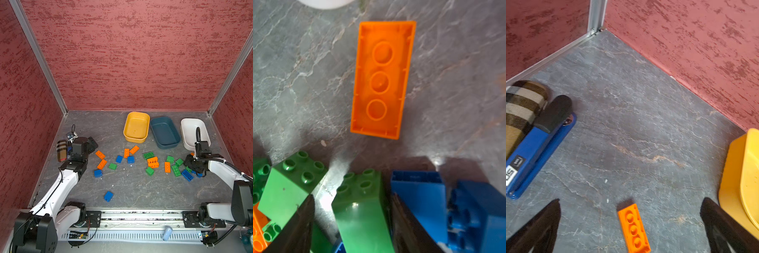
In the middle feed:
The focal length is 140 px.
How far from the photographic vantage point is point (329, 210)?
0.125 metres

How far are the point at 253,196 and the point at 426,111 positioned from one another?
0.500 ft

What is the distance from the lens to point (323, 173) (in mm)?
110

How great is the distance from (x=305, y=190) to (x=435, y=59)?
0.117 metres

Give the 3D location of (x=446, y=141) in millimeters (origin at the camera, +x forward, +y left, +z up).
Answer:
(109, -43, -9)

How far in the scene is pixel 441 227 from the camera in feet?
0.338

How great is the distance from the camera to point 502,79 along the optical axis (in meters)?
0.100

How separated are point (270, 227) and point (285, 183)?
6.2 cm

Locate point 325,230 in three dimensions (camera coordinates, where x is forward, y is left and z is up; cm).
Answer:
(12.9, 5.2, -9.2)

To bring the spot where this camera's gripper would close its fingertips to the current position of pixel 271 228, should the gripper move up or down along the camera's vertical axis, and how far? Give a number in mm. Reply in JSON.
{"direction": "down", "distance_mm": 37}

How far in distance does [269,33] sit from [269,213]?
0.132m

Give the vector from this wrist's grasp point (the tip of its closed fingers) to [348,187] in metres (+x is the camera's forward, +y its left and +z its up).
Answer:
(0.002, 0.001, 0.010)

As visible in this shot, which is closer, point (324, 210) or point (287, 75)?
point (287, 75)

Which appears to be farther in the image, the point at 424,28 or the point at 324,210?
the point at 324,210

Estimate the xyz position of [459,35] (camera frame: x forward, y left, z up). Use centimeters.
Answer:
(9.6, -4.6, 5.2)

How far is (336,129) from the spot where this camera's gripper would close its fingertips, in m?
0.051

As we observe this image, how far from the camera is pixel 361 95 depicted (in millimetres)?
94

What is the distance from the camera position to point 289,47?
0.326ft

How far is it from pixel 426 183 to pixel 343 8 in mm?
123

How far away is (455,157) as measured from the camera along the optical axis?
110mm

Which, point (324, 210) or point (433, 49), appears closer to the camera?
point (433, 49)

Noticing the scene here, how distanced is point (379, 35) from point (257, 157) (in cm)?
14.8

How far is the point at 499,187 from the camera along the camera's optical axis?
113mm

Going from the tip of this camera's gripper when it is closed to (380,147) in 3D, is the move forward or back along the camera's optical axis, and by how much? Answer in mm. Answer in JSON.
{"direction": "forward", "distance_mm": 19}

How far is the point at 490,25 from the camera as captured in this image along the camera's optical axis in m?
0.095
